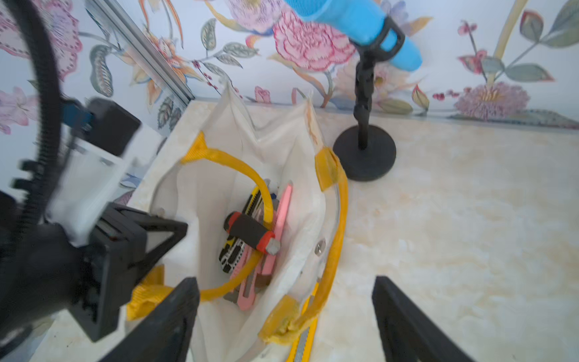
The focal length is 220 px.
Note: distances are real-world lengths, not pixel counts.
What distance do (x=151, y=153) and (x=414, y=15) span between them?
36.0 cm

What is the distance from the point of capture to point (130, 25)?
47.9cm

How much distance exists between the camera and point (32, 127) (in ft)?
1.31

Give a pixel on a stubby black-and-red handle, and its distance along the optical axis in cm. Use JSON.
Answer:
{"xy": [250, 231], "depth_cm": 34.2}

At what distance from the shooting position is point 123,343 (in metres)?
0.06

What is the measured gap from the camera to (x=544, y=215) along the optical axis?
1.033 ft

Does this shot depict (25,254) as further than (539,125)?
No

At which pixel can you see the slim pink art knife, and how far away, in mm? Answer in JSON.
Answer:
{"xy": [277, 224], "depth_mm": 334}

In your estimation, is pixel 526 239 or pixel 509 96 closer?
pixel 526 239

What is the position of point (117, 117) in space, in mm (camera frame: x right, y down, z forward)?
(-120, -41, 150)

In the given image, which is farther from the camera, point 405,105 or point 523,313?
point 405,105

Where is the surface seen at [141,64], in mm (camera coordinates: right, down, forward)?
(-374, -274, 539)

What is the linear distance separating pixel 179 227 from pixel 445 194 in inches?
15.09

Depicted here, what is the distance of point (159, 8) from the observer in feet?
1.40

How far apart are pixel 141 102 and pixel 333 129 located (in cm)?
49.4

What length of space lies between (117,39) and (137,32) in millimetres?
48

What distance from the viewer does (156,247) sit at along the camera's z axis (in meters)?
0.20

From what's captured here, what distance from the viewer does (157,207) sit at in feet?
0.70

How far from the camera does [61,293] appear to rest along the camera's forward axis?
0.445 feet
